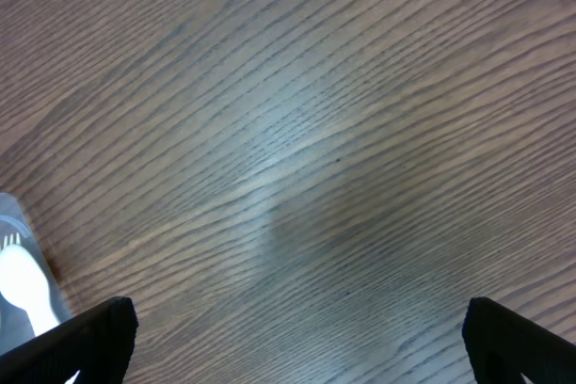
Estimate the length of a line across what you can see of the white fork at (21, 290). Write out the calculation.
Physical size ≈ 3.4 cm
Opposite edges: (7, 299), (45, 277)
Size in pixels = √((45 - 7)² + (299 - 277)²) = 44 px
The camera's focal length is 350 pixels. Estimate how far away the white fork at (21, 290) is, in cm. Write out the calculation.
Depth = focal length · physical size / size in pixels = 350 · 3.4 / 44 = 27.0 cm
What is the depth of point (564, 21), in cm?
23.3
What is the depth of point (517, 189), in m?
0.242
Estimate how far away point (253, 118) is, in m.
0.252
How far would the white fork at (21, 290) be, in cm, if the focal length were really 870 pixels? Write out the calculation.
Depth = focal length · physical size / size in pixels = 870 · 3.4 / 44 = 67.2 cm
